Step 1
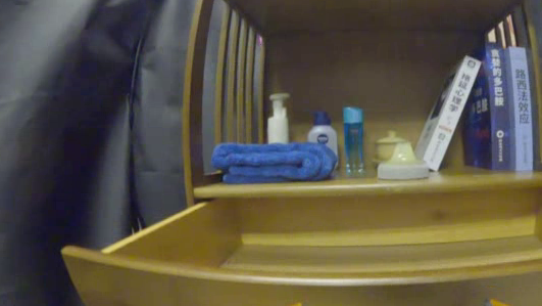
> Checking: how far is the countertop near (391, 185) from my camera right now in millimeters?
Looks like 400 millimeters.
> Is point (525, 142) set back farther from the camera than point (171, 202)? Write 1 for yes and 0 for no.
0
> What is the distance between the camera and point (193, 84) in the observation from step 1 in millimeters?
Estimated at 470 millimeters.
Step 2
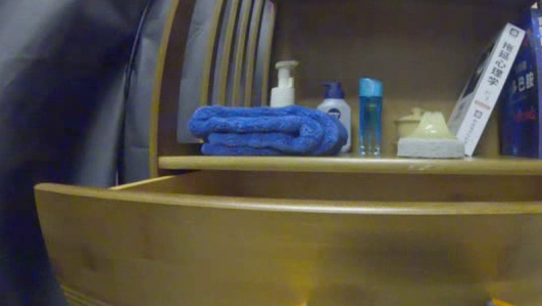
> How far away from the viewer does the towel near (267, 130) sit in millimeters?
That's 379 millimeters.
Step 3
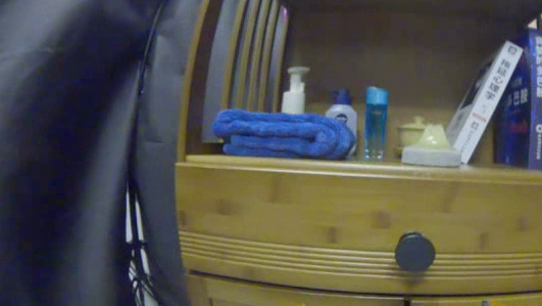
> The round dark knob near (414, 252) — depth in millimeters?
Depth: 281 millimeters.
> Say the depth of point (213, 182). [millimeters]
It's 371 millimeters away.
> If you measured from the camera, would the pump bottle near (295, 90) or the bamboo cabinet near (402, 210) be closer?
The bamboo cabinet sits closer.
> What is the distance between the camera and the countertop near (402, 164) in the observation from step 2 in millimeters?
Its depth is about 281 millimeters.
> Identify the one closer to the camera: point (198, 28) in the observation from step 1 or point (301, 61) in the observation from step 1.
The closer one is point (198, 28) in the observation from step 1.
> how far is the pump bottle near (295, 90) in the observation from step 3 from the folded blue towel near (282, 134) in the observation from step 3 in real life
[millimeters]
approx 258 millimeters
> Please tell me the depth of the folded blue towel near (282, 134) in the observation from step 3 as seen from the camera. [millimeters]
Its depth is about 418 millimeters.
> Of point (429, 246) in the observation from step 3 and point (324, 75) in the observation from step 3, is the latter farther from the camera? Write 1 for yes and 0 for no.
1
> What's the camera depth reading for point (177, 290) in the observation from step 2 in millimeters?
Roughly 168 millimeters from the viewpoint.
